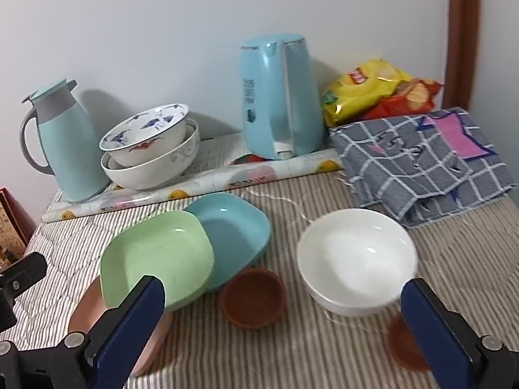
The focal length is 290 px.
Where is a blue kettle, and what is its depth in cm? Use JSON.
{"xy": [283, 125], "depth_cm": 40.6}
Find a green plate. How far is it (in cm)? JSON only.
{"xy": [168, 247], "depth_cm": 34.5}
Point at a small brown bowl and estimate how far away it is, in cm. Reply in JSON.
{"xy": [405, 352], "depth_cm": 23.6}
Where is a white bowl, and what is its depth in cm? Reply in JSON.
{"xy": [159, 170], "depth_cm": 43.3}
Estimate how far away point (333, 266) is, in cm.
31.8
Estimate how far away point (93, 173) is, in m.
0.489
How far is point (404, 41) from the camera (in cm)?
53.1
